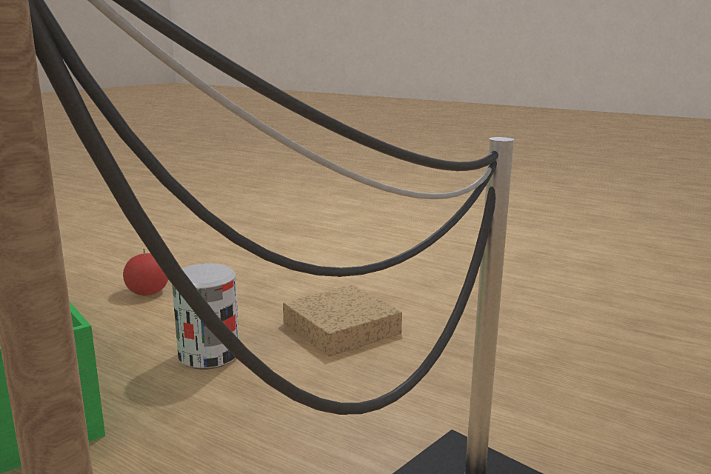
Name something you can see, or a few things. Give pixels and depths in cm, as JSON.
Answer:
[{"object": "can", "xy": [192, 329], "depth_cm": 74.3}]

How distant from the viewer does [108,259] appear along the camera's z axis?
44.25 inches

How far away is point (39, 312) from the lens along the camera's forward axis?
228 mm

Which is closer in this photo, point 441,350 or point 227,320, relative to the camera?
point 441,350

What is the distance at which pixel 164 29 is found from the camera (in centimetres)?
25.0

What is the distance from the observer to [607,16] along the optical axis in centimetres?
323.8

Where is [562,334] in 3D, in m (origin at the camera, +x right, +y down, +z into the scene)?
(0.278, 0.131, 0.860)

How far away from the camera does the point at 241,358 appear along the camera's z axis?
0.317 metres

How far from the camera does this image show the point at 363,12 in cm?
396.1

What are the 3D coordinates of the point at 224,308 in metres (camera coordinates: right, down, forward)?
(-0.152, 0.083, 0.747)

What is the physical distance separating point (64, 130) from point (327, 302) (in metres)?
2.083

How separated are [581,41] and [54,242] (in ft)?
11.516

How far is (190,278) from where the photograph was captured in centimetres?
74.3

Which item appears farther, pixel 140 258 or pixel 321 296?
pixel 140 258

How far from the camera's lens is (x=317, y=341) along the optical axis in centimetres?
81.2

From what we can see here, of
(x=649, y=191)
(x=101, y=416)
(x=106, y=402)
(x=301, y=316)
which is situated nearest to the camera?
(x=101, y=416)

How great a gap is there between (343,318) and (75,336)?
336 mm

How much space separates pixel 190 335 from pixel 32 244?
1.782 ft
